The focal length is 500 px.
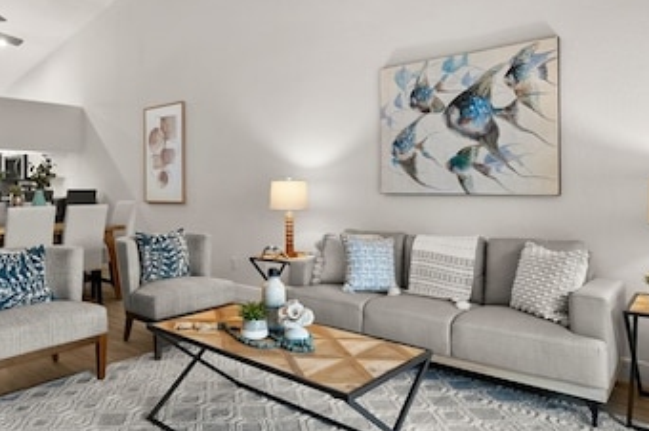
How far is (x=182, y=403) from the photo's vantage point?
2.75 metres

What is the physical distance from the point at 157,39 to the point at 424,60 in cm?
353

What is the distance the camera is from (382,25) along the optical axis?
13.5 feet

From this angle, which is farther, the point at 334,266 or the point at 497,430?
the point at 334,266

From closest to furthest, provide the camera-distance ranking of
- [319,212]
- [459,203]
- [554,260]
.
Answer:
[554,260]
[459,203]
[319,212]

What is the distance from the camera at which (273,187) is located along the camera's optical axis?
430cm

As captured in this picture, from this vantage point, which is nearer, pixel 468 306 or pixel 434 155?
pixel 468 306

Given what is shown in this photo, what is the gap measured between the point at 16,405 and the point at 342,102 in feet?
10.7

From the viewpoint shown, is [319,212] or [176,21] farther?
[176,21]

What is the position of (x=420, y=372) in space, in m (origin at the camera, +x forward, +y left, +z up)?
(2.15, -0.38, -0.63)

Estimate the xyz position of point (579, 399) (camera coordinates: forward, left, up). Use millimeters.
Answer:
(3025, -1384, -1005)

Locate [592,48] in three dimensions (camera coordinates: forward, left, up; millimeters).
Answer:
(3327, -1680, 1077)

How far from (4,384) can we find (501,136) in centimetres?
362

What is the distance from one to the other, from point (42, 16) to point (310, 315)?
6573 mm

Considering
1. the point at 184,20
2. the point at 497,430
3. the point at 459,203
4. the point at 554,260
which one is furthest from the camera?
the point at 184,20

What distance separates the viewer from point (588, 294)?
110 inches

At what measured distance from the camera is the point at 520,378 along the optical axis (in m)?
2.90

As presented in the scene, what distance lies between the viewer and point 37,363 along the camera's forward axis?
130 inches

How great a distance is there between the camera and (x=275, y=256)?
165 inches

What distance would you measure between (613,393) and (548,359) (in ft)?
2.34

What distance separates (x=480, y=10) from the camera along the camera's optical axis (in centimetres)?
370

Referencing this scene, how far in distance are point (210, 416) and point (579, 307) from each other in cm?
199

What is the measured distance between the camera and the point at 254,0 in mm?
4851
